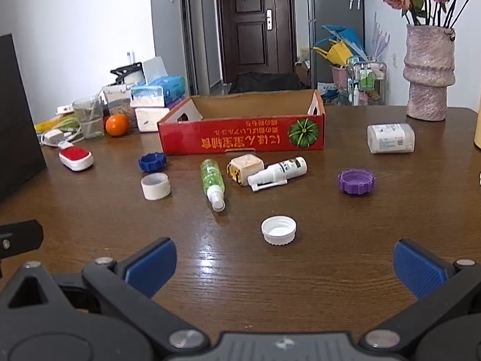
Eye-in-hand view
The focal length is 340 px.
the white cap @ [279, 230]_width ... 42 mm
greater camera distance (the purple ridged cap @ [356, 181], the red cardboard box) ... The red cardboard box
